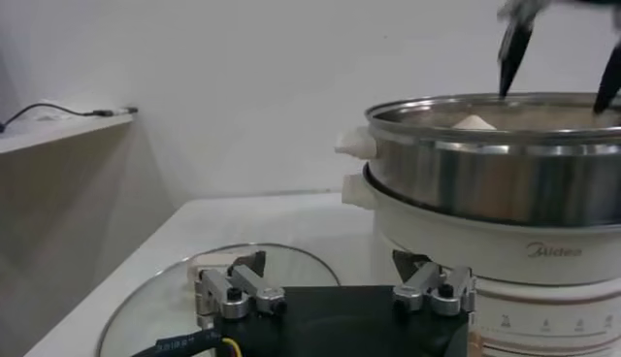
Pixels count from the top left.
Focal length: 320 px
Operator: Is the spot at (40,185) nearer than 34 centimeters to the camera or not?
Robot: no
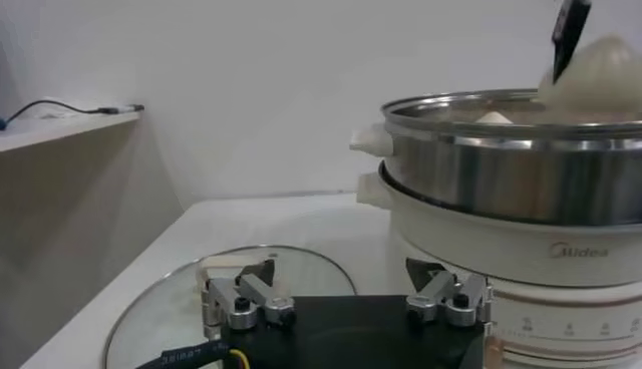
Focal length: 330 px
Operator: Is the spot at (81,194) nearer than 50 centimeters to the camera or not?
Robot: no
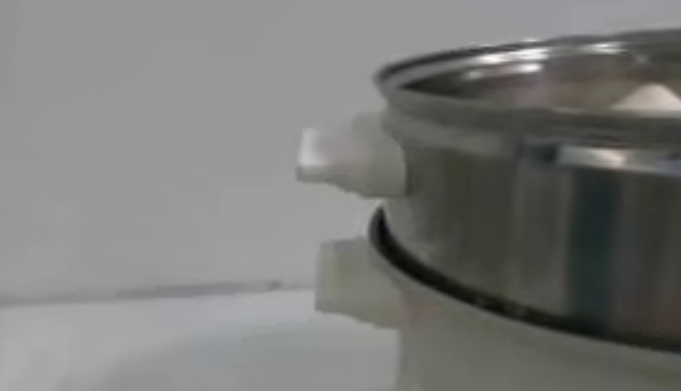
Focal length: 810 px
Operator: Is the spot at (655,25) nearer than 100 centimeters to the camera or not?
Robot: yes
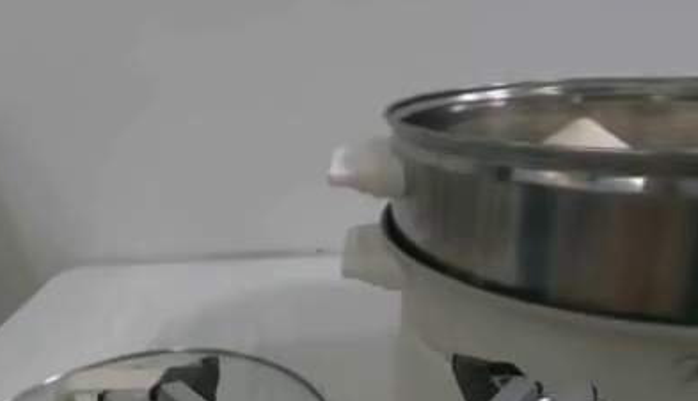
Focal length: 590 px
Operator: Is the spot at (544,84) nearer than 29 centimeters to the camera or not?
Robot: no
